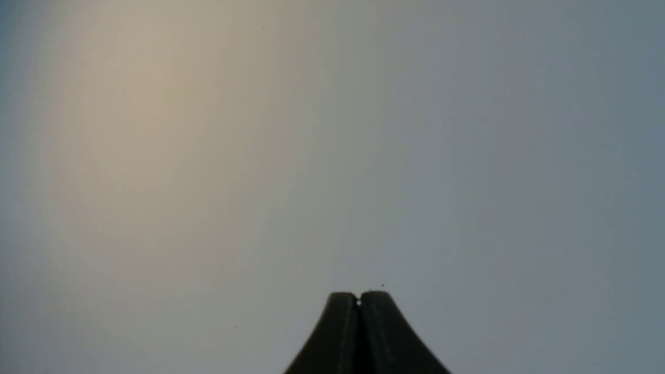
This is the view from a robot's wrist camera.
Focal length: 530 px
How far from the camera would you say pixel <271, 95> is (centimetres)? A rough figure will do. 37 centimetres
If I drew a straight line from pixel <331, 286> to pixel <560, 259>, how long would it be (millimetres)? 136 millimetres
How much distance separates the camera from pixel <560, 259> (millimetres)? 287 millimetres
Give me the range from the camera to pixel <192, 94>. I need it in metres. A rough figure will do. 0.39 metres
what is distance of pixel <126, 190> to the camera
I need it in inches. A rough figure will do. 16 inches
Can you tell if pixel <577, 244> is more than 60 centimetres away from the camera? nope
